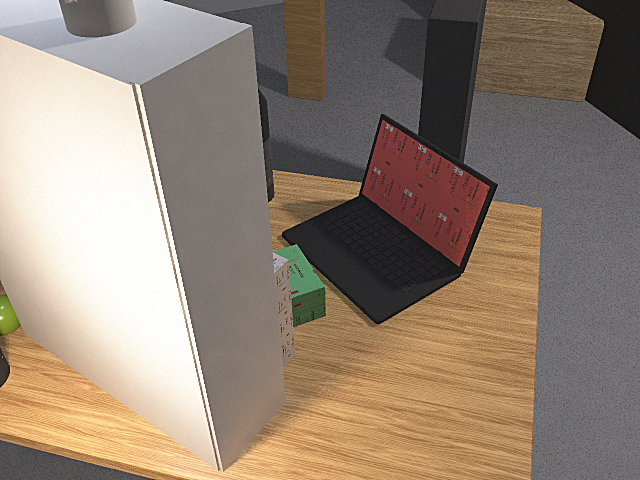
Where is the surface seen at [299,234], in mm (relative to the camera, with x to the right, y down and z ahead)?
(-42, -11, 1386)

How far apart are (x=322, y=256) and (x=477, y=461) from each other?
19.79 inches

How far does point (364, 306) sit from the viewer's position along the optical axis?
1.227 metres

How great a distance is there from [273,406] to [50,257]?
40.2 cm

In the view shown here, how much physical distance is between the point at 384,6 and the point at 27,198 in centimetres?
381.4

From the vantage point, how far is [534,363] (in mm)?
1135

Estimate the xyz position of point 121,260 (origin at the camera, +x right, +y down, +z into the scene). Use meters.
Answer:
(-0.235, 0.024, 0.793)

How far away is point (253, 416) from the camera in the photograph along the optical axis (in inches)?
39.69

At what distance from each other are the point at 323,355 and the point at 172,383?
0.321 metres

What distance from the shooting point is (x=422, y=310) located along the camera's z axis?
123.3 centimetres

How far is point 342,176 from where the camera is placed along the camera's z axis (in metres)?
2.886

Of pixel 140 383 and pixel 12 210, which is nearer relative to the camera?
pixel 12 210

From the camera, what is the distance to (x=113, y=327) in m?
0.928

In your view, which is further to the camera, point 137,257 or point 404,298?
point 404,298

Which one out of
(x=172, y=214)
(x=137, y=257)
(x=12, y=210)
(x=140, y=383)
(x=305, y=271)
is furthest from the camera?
(x=305, y=271)

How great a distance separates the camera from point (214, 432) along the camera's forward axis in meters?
0.928

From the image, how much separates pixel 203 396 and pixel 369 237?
0.593m

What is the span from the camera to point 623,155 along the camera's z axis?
296.2 centimetres

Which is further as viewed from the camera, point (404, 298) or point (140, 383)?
point (404, 298)

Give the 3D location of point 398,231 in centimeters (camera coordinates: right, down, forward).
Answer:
(16.2, -1.8, 138.5)

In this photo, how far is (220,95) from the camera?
0.675 m

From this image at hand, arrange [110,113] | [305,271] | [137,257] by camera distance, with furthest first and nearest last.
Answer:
[305,271]
[137,257]
[110,113]

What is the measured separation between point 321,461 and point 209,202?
1.576 ft
